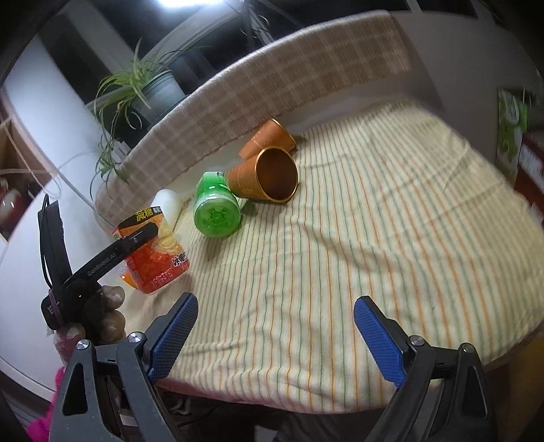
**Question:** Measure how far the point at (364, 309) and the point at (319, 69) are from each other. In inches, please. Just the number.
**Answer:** 14.6

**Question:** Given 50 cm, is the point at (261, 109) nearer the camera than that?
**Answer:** yep

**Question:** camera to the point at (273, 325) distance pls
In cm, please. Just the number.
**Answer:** 18.0

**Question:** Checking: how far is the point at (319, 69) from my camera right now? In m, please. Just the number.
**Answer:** 0.273

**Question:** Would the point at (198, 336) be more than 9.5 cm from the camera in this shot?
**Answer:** yep

